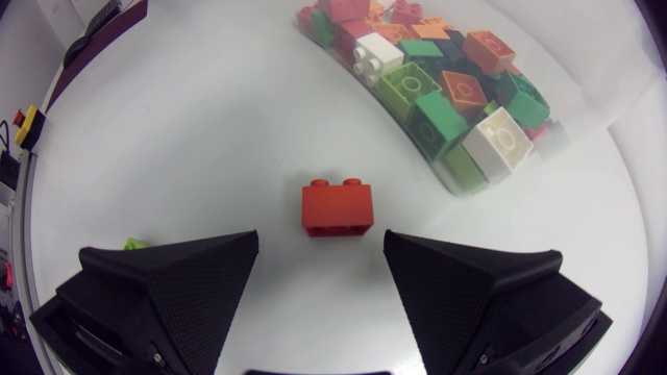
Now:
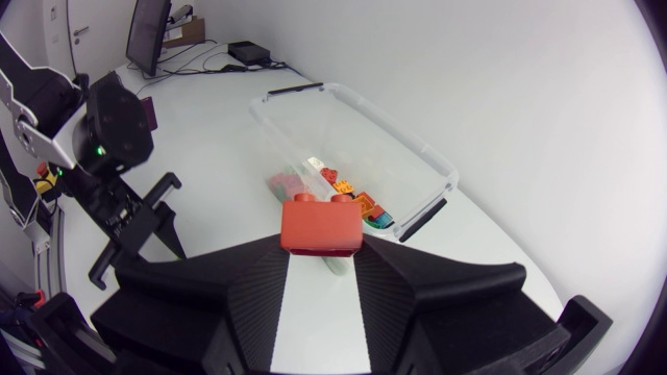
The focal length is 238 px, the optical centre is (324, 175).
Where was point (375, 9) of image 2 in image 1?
out of view
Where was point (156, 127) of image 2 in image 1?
[146, 16]
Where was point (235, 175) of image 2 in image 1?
[238, 25]
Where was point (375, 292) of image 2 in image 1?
on the gripper
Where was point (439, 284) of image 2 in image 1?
on the gripper
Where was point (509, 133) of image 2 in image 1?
out of view
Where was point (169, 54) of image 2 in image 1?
out of view
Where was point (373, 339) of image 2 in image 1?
on the gripper
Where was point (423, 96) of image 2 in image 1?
out of view
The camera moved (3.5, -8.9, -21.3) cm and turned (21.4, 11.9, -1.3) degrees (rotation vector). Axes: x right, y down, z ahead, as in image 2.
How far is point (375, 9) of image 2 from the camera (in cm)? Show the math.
In image 1: out of view, so can't triangulate
Estimated depth ≈ 53.0 cm
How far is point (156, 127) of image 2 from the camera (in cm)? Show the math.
In image 1: (146, 16)
Lens distortion: too large to triangulate
Estimated depth ≈ 53.2 cm
